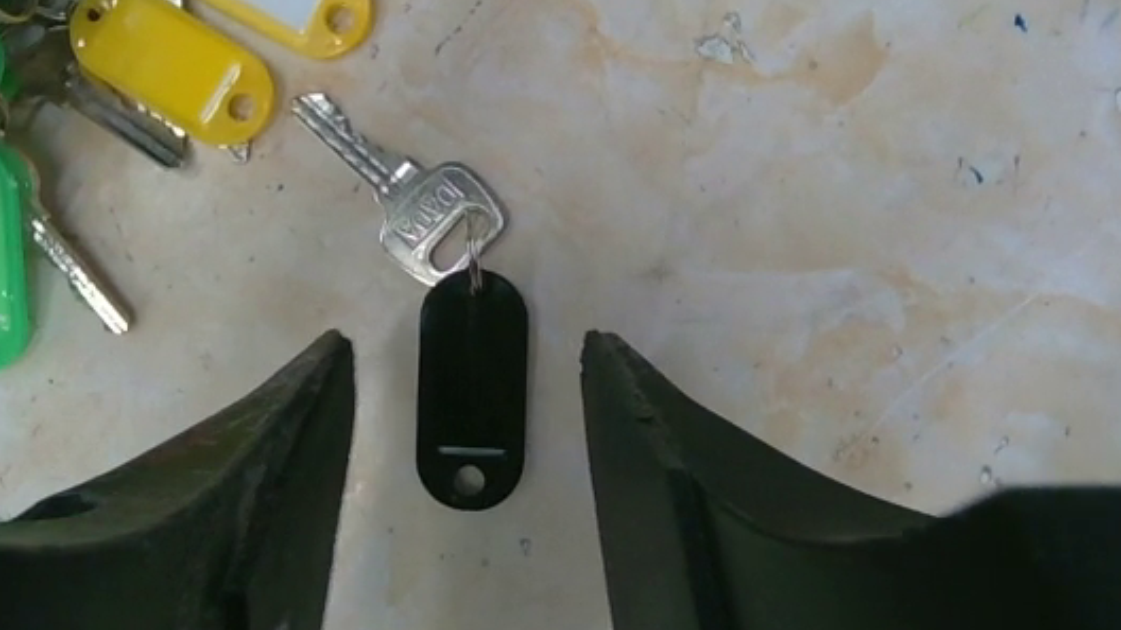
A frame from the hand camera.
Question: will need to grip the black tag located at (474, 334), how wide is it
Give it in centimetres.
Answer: 2.2

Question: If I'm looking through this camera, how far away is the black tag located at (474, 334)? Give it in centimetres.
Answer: 16.9

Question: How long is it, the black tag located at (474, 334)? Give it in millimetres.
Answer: 44

